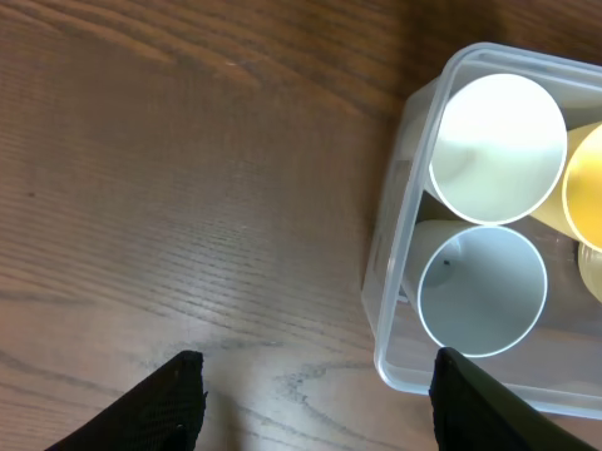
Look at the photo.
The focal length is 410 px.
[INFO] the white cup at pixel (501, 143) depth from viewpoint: 25.8 cm
